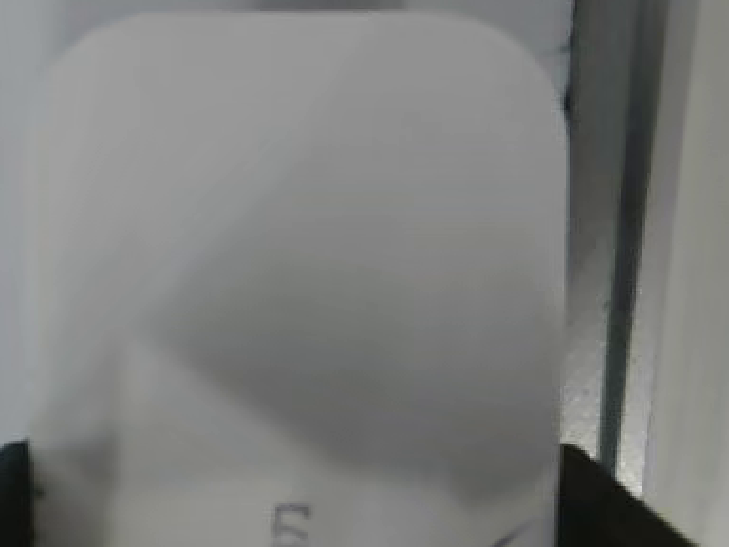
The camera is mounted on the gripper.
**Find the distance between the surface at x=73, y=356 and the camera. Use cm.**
10.0 centimeters

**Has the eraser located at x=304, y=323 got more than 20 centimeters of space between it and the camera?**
no

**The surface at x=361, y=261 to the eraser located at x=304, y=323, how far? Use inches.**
0.4 inches

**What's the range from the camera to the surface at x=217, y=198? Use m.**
0.099 meters

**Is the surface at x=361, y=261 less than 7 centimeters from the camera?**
no

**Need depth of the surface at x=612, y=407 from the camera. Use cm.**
16.2 centimeters

